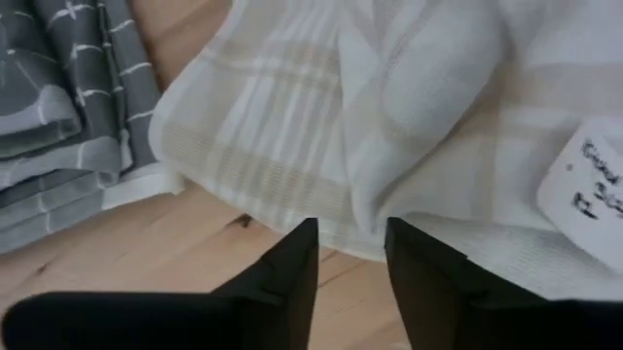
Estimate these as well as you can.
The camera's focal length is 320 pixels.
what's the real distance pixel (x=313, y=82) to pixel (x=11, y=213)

approx. 18.0 cm

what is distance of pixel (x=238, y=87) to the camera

approx. 16.9 cm

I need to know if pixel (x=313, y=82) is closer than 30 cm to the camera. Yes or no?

yes

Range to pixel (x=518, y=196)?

approx. 13.3 cm

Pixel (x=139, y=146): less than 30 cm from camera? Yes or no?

yes

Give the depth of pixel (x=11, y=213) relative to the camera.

approx. 17.1 cm

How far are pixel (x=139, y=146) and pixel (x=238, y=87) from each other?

approx. 6.5 cm

